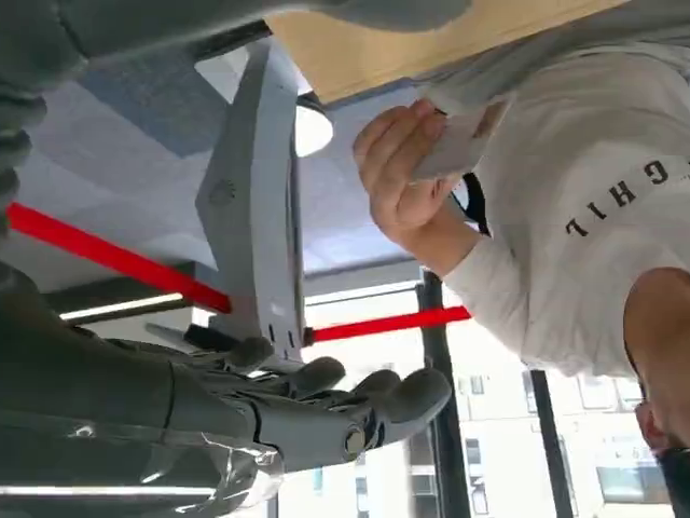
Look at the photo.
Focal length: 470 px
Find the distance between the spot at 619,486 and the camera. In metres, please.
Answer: 2.581 metres
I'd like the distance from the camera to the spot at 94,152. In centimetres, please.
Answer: 191.2 centimetres
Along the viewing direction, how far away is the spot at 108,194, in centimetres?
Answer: 222.9 centimetres
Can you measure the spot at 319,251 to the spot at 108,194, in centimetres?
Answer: 137.2 centimetres
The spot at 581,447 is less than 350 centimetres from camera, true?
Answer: yes
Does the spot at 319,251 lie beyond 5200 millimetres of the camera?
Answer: no
